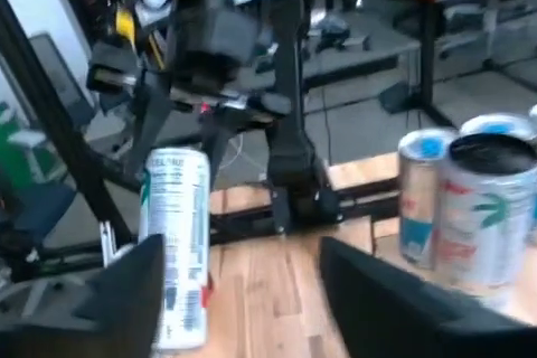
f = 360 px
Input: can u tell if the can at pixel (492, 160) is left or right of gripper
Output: Right, no doubt.
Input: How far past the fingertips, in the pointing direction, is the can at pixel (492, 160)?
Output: Roughly 14cm.
